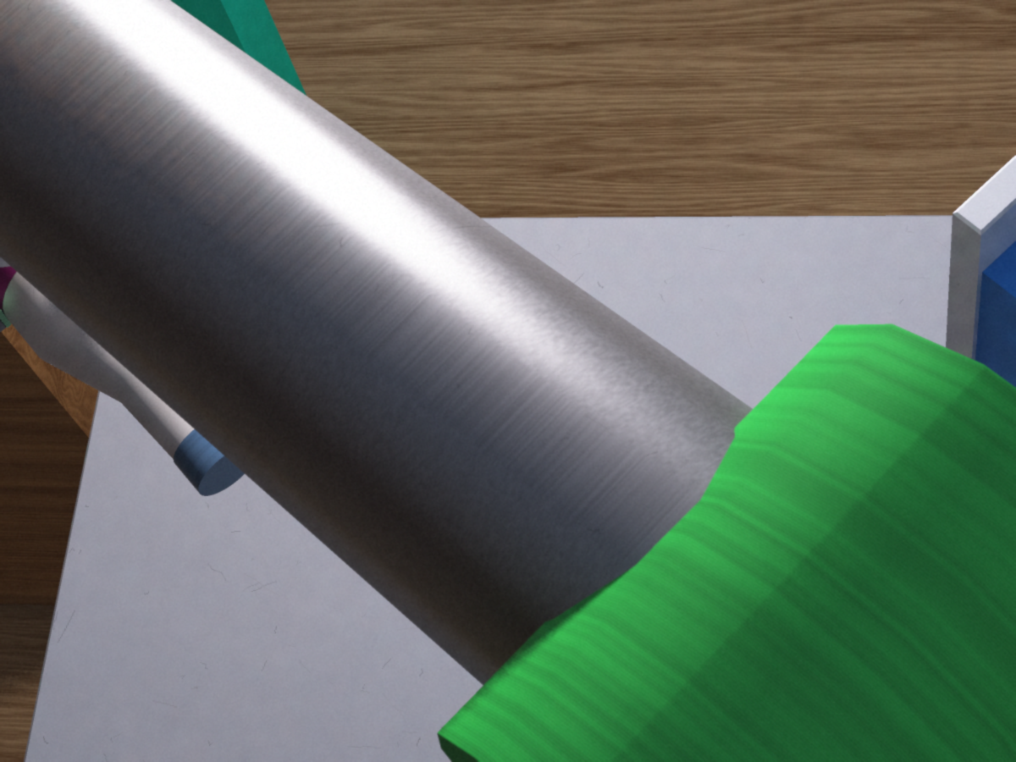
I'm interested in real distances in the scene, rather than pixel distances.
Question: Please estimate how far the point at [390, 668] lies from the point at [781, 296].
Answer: around 0.313 metres

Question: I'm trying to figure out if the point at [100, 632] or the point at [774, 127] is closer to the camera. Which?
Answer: the point at [100, 632]

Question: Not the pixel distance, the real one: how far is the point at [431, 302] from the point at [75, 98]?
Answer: around 0.118 metres

